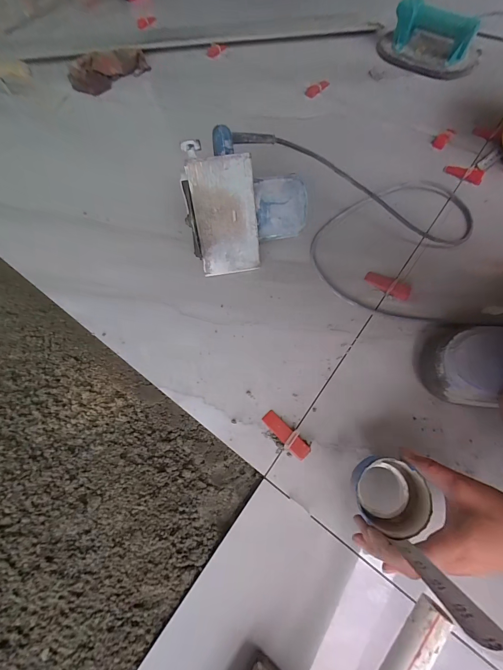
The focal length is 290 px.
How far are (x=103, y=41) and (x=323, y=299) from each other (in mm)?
910

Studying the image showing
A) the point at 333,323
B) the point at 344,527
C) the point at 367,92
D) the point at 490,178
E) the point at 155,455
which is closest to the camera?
the point at 344,527

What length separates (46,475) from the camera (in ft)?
1.293

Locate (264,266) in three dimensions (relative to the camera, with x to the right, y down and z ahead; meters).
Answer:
(0.023, -0.118, 0.502)

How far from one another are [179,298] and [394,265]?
1.234ft

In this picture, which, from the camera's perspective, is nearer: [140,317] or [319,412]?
[319,412]

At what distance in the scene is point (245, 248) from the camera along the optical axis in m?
0.482

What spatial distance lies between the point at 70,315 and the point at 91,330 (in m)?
0.053

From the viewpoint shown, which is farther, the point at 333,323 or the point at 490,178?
the point at 490,178

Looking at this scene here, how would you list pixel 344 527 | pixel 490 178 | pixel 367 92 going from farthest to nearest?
pixel 367 92
pixel 490 178
pixel 344 527

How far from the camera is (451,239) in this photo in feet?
1.679

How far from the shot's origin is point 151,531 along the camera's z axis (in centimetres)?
36.4

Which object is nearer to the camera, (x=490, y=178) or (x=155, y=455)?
(x=155, y=455)

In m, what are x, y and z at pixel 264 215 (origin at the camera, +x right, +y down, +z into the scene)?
(0.021, -0.190, 0.462)

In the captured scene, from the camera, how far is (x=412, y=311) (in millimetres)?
466

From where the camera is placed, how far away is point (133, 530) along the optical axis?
0.365m

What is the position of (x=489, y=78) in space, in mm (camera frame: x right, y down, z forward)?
(577, -621, 702)

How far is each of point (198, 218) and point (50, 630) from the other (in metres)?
0.550

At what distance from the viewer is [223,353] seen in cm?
45.0

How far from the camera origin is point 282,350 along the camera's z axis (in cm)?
44.9

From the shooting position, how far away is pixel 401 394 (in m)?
0.416

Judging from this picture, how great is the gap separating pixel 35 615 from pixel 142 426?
9.07 inches

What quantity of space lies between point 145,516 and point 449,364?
1.438ft
